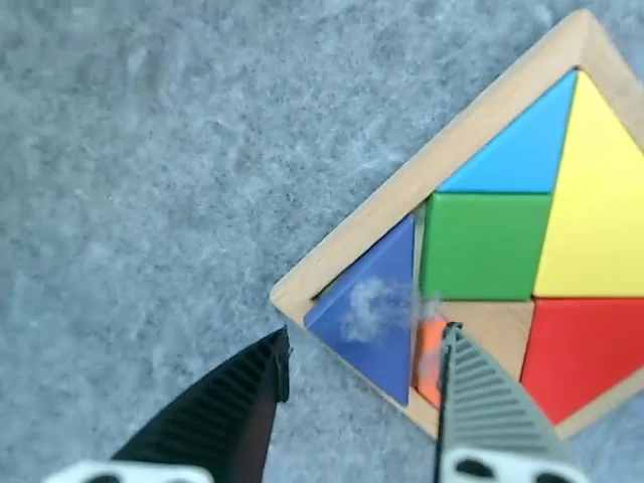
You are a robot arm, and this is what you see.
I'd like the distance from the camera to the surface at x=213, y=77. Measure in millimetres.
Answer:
126 mm
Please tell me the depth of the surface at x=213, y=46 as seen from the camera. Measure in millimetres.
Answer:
122 mm
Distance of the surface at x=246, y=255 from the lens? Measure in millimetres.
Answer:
151 mm
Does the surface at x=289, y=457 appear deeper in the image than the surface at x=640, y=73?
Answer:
yes
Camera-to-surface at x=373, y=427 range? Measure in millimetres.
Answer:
187 mm
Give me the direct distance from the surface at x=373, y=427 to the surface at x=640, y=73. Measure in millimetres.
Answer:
152 mm
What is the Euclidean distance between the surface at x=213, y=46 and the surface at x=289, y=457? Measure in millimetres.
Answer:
163 mm
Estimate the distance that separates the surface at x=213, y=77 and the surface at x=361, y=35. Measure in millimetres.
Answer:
42 mm
